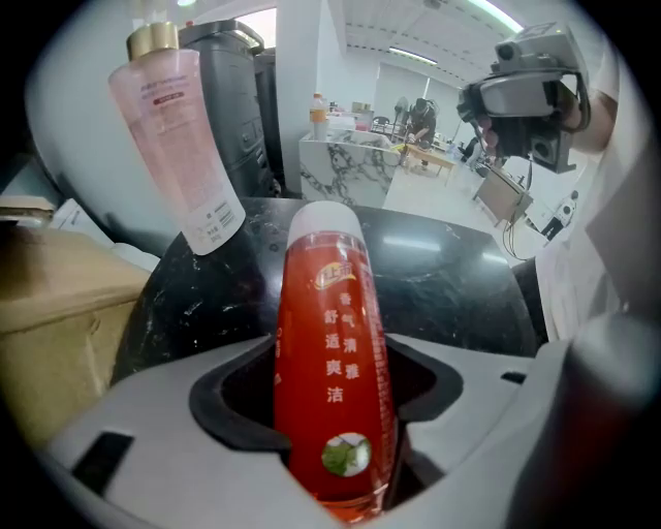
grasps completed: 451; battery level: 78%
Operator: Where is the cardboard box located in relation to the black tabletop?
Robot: The cardboard box is to the left of the black tabletop.
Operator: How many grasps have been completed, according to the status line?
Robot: 451 grasps
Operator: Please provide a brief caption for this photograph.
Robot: Red bottle held in a gripper
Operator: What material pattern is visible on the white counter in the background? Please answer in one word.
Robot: Marbled
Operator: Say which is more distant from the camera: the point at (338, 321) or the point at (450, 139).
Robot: Ranking the point at (338, 321) and the point at (450, 139) by depth, the farther comes out as the point at (450, 139).
